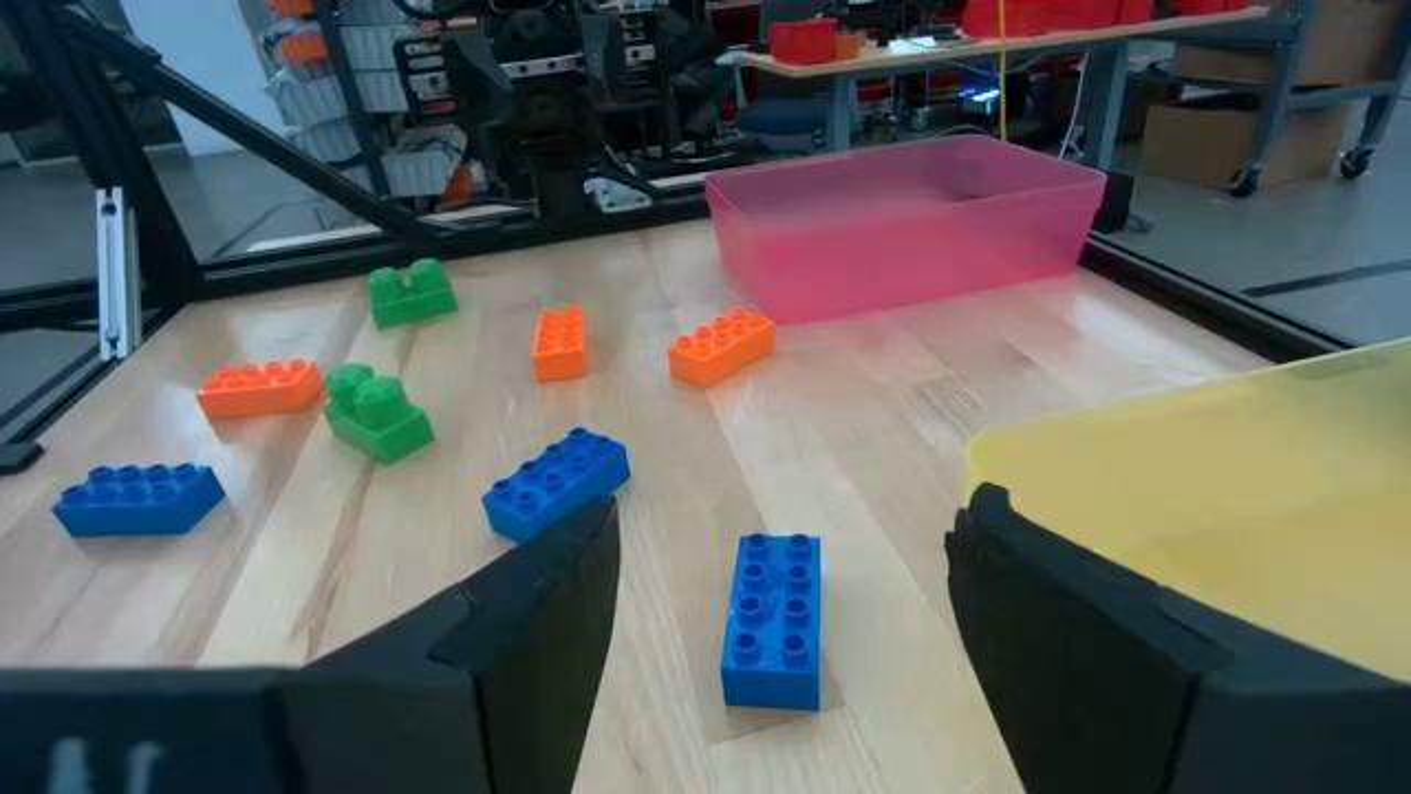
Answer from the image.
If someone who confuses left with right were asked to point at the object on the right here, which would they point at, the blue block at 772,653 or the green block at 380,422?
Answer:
The green block
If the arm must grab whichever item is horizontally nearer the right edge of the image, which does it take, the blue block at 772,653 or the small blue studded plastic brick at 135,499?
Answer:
The blue block
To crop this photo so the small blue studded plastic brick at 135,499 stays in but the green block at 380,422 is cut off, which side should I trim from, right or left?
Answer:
Right
